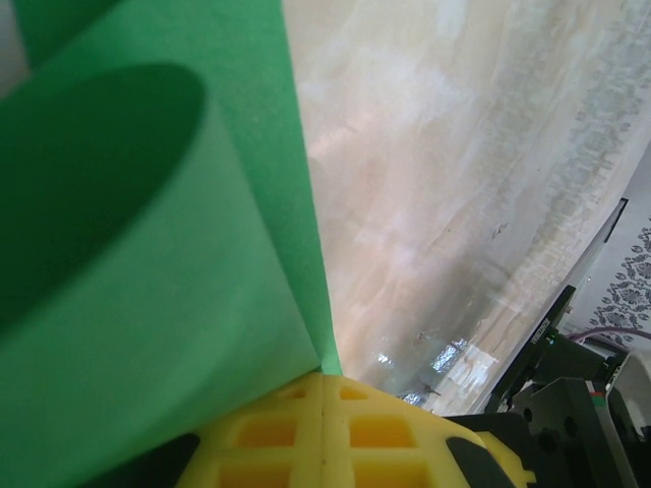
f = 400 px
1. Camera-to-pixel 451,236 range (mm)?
121
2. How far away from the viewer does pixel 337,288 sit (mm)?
85
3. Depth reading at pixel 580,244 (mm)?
400
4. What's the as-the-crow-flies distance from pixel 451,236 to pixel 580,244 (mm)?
358
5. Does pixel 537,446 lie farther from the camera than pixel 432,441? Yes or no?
Yes
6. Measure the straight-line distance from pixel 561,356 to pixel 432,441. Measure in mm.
431
